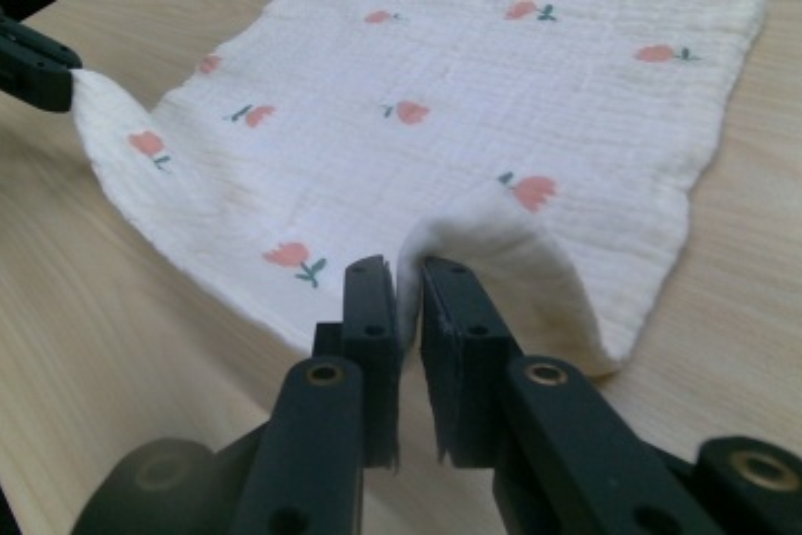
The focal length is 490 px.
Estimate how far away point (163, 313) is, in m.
0.192
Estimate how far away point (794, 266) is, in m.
0.146
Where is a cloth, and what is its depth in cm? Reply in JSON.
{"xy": [482, 132], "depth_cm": 21.2}
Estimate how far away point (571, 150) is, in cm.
19.4
